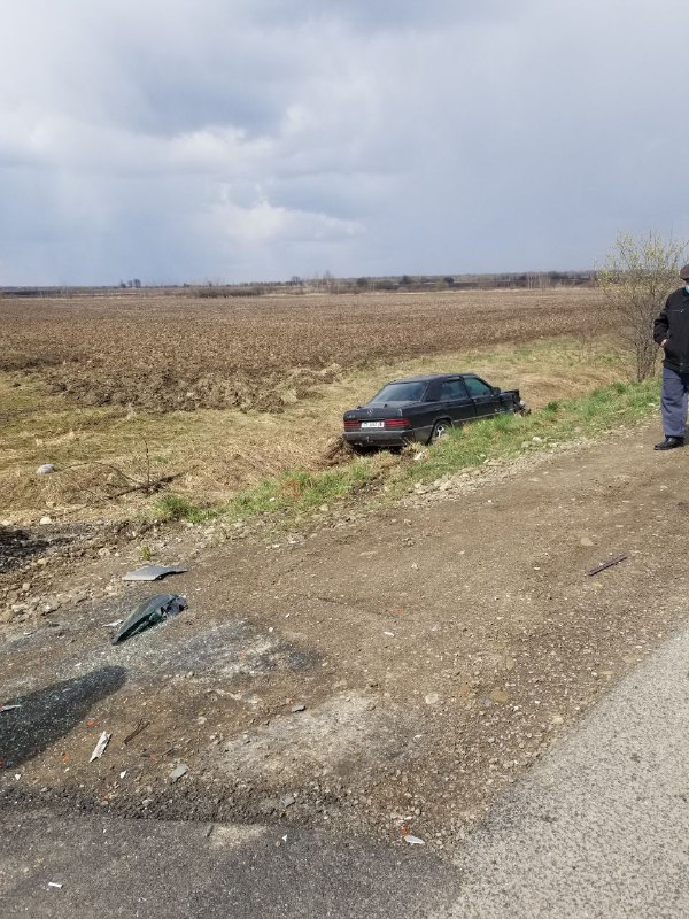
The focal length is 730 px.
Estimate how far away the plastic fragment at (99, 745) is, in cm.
401.0
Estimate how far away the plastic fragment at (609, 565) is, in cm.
556.2
